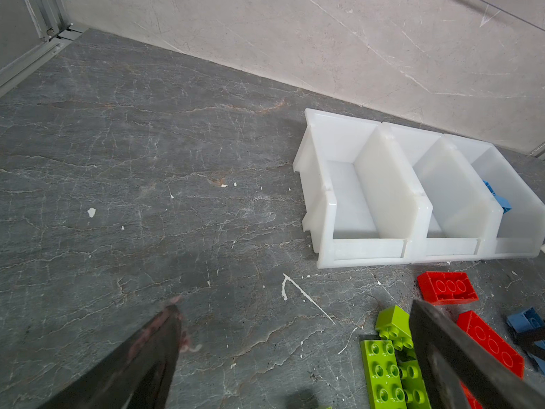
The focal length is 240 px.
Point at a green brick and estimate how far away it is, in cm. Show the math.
Position in the image: (382, 371)
Edge pixels: (365, 377), (399, 372)
Size in the image = sqrt((399 - 365)^2 + (377 - 372)^2) = 34 px
True size: about 3.3 cm
Distance from the camera = focal length * true size / size in the image = 240 * 3.3 / 34 = 23.3 cm
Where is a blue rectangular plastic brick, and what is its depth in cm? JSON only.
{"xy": [525, 320], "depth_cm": 29.0}
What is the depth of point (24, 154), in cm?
24.6
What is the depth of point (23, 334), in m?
0.172
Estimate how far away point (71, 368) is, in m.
0.169
